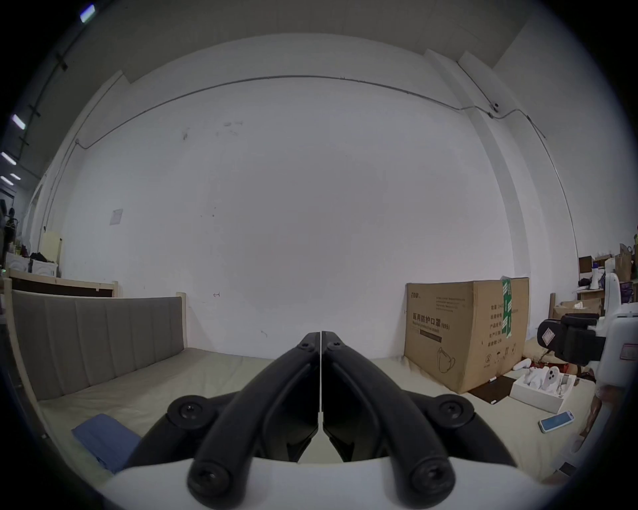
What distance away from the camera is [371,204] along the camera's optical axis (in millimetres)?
1260

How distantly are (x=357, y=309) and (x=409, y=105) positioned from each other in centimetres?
213.2

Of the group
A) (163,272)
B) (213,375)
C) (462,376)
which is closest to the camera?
(462,376)

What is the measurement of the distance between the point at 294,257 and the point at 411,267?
0.80 metres

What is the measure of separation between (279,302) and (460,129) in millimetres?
2607

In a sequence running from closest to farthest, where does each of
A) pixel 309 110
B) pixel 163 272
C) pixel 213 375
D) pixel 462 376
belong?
pixel 462 376
pixel 213 375
pixel 163 272
pixel 309 110

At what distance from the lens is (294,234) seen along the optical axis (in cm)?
119.9

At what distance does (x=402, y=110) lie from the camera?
1435 millimetres

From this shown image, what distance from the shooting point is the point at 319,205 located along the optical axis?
1.24 meters

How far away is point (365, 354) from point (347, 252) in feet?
2.24

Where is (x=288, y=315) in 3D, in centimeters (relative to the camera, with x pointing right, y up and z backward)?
(-18.6, -36.8, -111.6)

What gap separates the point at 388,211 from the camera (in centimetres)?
126.1

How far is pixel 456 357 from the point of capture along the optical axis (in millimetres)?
606

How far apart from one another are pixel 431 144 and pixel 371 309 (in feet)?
5.28

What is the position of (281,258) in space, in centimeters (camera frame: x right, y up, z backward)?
(-23.6, -1.8, -117.0)

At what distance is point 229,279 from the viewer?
1.13 m

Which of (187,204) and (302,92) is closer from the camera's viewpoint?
(187,204)

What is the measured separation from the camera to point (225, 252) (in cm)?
115.4

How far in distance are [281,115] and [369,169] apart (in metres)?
0.92

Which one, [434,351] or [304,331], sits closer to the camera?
[434,351]

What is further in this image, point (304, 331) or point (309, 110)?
point (309, 110)

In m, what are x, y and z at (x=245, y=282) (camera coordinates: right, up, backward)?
(-0.467, -0.170, -1.132)

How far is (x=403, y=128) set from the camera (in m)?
1.40
